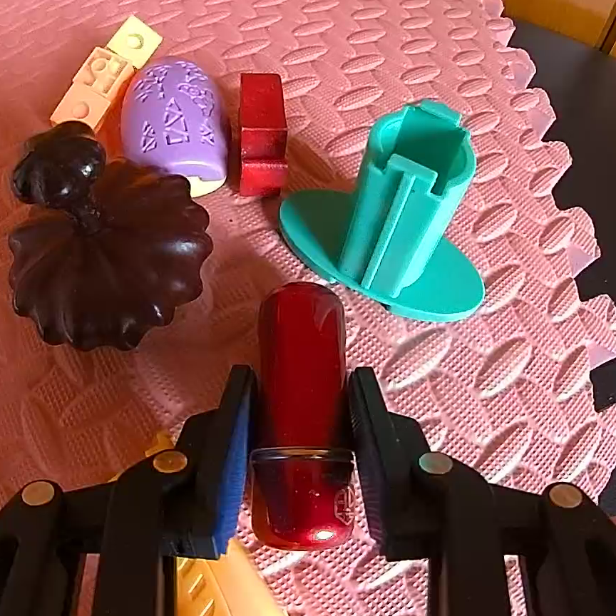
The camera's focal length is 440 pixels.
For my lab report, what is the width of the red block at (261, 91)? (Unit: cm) 1.5 cm
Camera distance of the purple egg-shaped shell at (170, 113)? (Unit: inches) 5.8 in
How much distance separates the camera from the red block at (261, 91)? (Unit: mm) 150 mm
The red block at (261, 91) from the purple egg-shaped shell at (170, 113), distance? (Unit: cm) 3.4 cm
